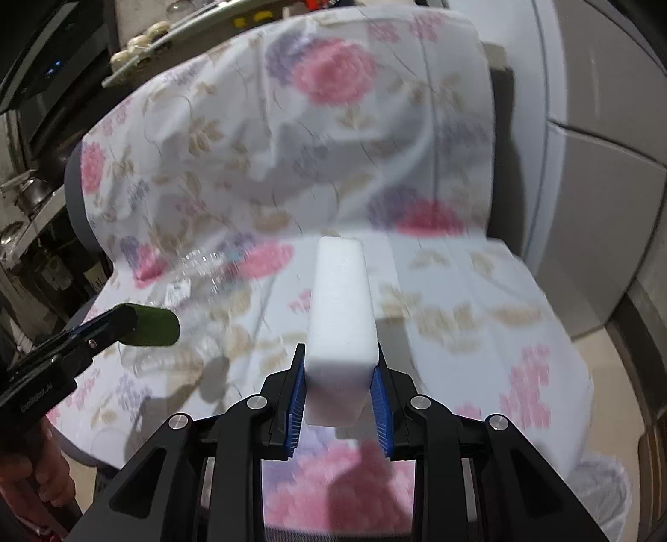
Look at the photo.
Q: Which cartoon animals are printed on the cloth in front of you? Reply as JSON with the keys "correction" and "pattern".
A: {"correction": "The cloth has no cartoon animals on it.", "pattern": "flowers and leaves"}
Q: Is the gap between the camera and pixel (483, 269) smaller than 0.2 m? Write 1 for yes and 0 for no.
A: 0
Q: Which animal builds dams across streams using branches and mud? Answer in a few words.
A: The beaver
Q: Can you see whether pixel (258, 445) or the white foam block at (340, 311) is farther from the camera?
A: white foam block at (340, 311)
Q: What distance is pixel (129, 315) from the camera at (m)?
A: 0.14
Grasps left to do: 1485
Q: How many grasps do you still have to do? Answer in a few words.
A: 1485 grasps
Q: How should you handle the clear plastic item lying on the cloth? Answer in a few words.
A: Grip lightly to avoid crushing it.
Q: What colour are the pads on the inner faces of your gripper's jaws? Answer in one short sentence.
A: The pads are blue.
